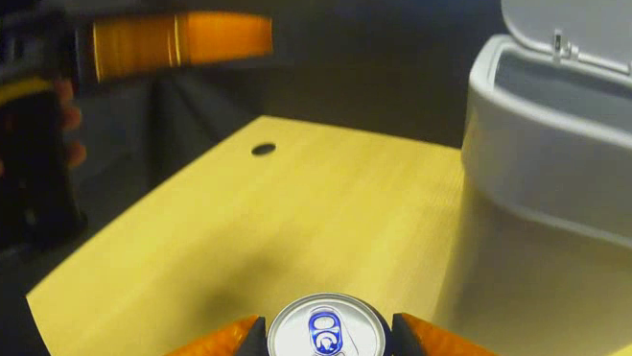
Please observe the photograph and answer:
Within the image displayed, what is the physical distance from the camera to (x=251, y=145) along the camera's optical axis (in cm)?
68.6

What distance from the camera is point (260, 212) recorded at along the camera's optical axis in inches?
18.87

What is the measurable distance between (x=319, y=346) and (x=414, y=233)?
1.029ft

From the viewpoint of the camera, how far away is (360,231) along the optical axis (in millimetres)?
417

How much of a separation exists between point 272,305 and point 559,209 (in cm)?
30.7

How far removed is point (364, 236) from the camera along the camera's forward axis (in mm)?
408

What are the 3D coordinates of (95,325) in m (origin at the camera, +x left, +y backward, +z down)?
(0.309, -0.307, 0.218)

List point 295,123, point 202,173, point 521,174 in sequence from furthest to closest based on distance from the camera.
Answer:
point 295,123 → point 202,173 → point 521,174

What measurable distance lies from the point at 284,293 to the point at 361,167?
29.2 centimetres

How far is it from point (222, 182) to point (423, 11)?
0.478 metres

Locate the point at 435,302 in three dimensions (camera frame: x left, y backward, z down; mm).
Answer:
(-134, -306, 153)

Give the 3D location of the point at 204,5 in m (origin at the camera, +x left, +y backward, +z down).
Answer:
(0.263, -0.622, -0.480)

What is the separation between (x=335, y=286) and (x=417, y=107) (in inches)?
15.27

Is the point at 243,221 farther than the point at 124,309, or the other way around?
the point at 243,221

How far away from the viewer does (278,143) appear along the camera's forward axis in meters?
0.673

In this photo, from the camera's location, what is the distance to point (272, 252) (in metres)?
0.403

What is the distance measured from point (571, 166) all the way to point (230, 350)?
6.57 inches

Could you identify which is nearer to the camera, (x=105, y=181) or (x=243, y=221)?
(x=243, y=221)

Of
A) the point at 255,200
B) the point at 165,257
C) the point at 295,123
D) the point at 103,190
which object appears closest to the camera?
the point at 165,257

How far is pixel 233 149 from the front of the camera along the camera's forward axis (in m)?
0.685

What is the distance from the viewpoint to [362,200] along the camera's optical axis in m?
0.473

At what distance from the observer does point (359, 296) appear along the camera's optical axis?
0.327 metres

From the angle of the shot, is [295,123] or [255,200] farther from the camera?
[295,123]
